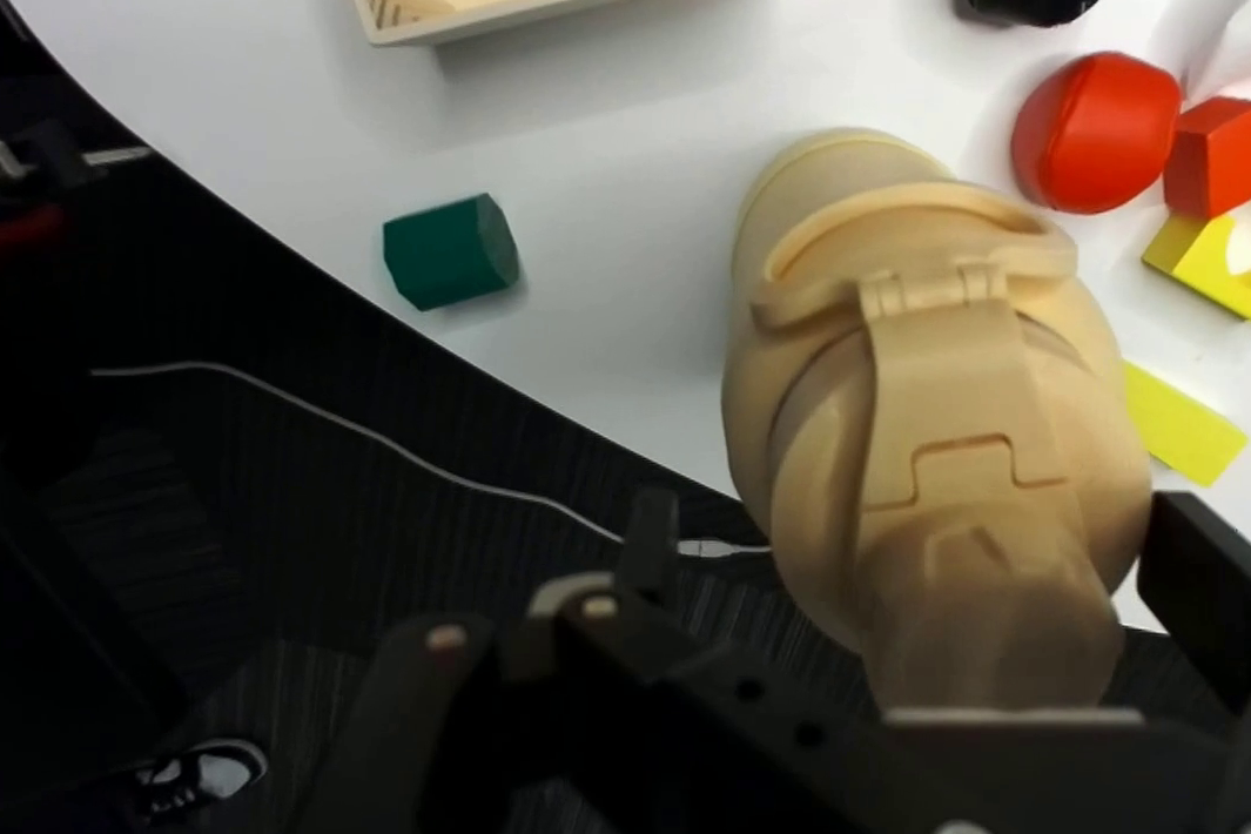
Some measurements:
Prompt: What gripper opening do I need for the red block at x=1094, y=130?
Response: 5.9 cm.

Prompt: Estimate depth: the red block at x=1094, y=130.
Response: 31.0 cm.

